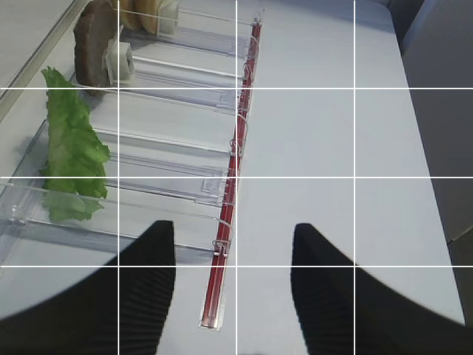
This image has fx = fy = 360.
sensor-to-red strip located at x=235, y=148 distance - 363 mm
